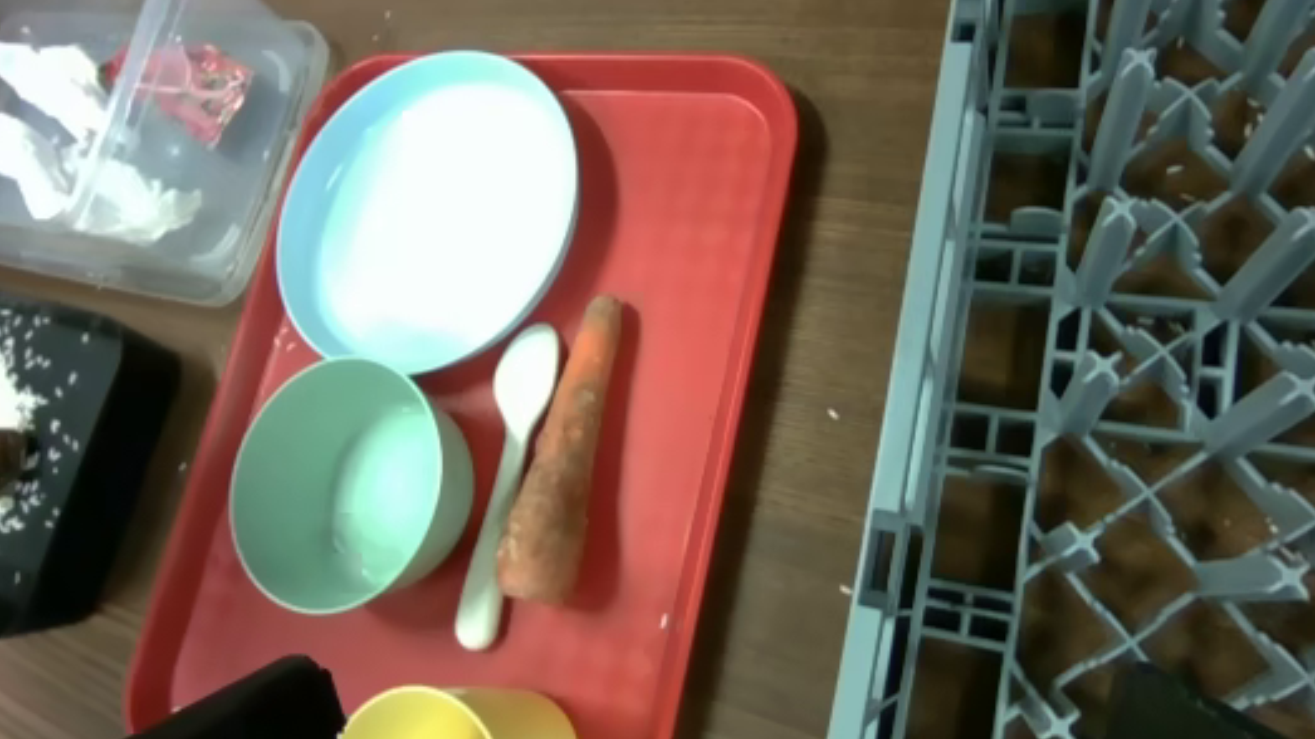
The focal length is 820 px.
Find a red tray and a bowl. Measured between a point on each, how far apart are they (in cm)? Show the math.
Red tray: at (682, 116), depth ≈ 41.5 cm
Bowl: at (353, 473), depth ≈ 41.6 cm
Difference in the image plane ≈ 24.8 cm
Depth difference = 41.6 − 41.5 = 0.1 cm
Straight-line distance = √(difference in the image plane² + depth difference²) = √(24.8² + 0.1²) = 24.8 cm
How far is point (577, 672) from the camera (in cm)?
36.5
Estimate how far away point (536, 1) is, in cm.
46.3
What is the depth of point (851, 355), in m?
0.36
